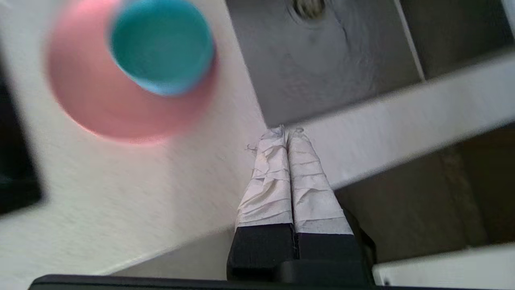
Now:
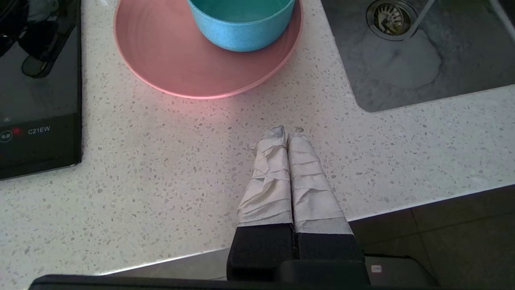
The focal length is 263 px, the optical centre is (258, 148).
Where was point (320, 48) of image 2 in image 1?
[238, 81]
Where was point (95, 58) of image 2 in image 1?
[33, 102]
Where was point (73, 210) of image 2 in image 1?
[50, 239]
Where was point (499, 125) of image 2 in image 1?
[361, 136]
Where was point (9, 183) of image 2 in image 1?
out of view
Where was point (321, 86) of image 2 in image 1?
[239, 115]
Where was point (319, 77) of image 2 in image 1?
[237, 108]
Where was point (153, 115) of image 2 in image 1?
[103, 153]
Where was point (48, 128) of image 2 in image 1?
[5, 175]
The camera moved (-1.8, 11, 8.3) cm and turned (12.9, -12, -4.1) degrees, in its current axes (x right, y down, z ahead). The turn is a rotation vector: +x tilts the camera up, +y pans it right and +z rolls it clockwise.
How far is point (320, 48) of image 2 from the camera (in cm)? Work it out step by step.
Same point in image 1: (238, 81)
Lens distortion: small
Corrected for the turn = (238, 81) rotated by (-12.9, 12, 4.1) degrees = (296, 142)
Disparity in y = 142 − 48 = 94 px
Pixels from centre = 142 − 148 = -6 px
Depth = (focal length × move down − pixels from centre × move ahead) / disparity = (263 × 11 − (-6) × 8.3) / 94 = (2893 − (-49.8)) / 94 = 2942.8 / 94 = 31.3 cm
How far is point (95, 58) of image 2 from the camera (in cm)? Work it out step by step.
Same point in image 1: (33, 102)
Lens distortion: small
Corrected for the turn = (33, 102) rotated by (-12.9, 12, 4.1) degrees = (119, 152)
Disparity in y = 152 − 58 = 94 px
Pixels from centre = 152 − 148 = 4 px
Depth = (focal length × move down − pixels from centre × move ahead) / disparity = (263 × 11 − 4 × 8.3) / 94 = (2893 − 33.2) / 94 = 2859.8 / 94 = 30.4 cm
